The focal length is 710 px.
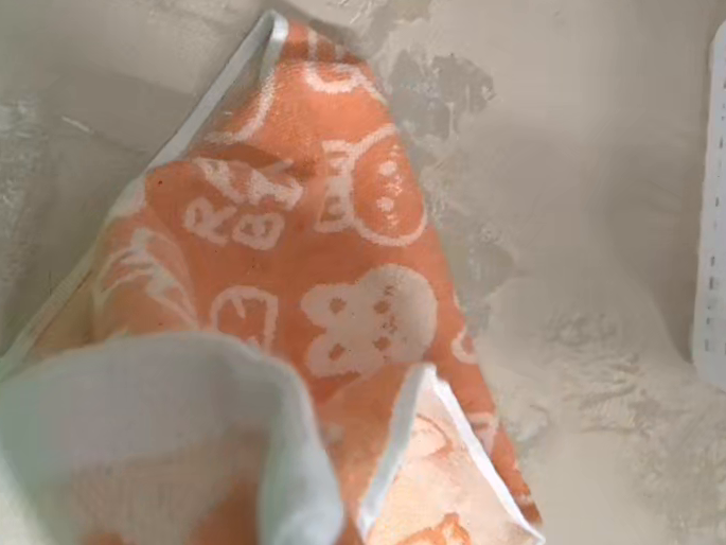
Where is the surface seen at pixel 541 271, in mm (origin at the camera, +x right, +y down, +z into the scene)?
(89, -2, 386)

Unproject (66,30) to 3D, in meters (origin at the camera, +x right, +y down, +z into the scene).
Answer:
(-0.117, -0.089, 0.261)

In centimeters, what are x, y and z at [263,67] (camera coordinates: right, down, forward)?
(-4.5, -8.4, 30.1)

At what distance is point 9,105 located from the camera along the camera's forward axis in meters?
0.252

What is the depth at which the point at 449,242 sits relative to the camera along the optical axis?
35.6cm

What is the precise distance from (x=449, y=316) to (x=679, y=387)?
18.0 centimetres

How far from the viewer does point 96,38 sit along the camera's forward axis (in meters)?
0.267

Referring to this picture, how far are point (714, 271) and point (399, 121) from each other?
0.205m

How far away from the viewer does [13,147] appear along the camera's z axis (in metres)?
0.254

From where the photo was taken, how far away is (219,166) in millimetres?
287

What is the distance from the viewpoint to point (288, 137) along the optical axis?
0.995 feet

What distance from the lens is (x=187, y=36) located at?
285 mm

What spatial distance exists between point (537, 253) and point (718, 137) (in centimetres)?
13.4

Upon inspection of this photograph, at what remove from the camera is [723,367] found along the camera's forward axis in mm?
412

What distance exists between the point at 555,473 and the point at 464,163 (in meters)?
0.161

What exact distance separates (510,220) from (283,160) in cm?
13.0

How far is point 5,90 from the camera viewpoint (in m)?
0.251
